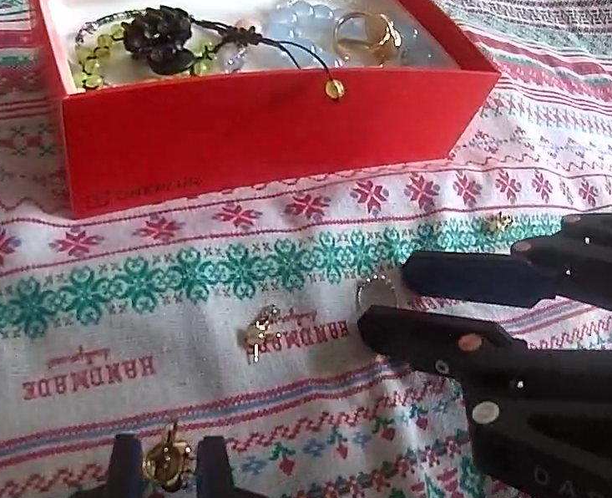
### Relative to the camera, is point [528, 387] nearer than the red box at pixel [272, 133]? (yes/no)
yes

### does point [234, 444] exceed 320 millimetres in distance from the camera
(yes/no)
no

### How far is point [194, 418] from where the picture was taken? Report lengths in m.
0.139 metres

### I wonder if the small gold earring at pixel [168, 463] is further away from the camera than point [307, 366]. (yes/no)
no

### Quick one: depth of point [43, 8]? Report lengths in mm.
165 millimetres

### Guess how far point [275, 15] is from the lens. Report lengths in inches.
8.0 inches

